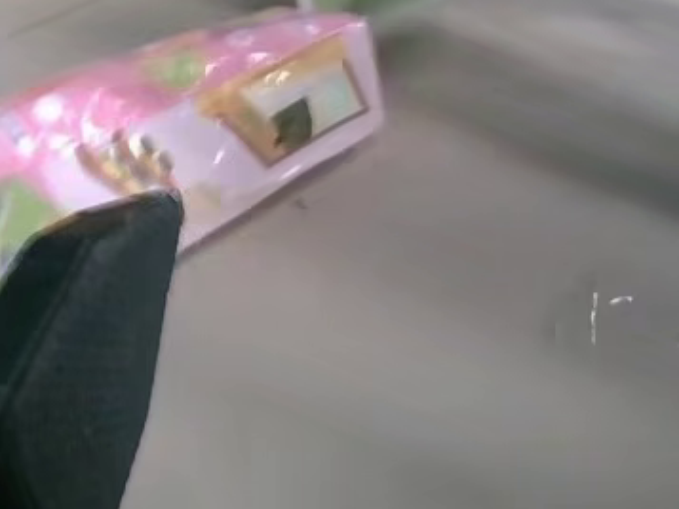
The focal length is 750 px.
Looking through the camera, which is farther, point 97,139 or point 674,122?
point 674,122

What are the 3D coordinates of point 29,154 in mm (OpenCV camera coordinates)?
(-89, -29, 217)

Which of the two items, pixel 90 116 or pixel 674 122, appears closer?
pixel 90 116

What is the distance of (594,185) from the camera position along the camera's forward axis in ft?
0.986

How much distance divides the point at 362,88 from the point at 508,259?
9.7 cm

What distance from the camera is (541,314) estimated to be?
0.802 ft

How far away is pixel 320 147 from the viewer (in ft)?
0.974

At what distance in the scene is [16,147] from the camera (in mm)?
216

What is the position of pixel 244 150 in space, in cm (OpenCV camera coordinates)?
(-3.4, -3.8, 27.1)

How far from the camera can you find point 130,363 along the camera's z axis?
84 mm

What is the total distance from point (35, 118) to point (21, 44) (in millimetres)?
174

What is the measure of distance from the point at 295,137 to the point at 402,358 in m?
0.102

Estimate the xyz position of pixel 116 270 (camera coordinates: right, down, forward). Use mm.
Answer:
(-23, 2, 79)

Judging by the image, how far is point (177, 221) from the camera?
4.05 inches

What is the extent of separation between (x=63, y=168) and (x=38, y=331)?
17.1 centimetres

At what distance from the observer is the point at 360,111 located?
1.013ft

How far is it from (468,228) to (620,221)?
6.0cm

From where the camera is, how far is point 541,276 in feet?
0.846

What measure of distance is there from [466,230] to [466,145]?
58 millimetres

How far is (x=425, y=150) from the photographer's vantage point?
315mm
